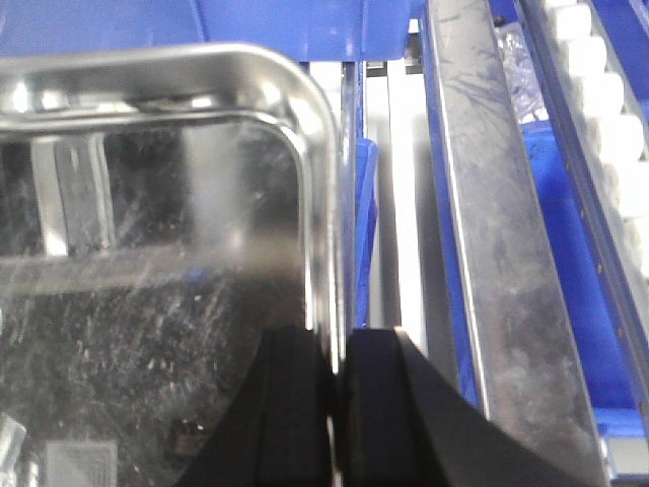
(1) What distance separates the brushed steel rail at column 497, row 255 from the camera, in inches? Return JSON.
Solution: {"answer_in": 8.7}
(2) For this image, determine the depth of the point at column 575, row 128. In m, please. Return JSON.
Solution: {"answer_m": 0.294}
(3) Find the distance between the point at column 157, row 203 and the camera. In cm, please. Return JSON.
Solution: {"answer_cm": 21.3}
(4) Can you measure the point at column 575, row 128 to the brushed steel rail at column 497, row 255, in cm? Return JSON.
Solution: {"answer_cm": 12.2}
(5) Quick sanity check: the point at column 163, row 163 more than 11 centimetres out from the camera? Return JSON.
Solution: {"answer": true}
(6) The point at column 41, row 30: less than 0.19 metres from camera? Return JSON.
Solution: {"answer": false}
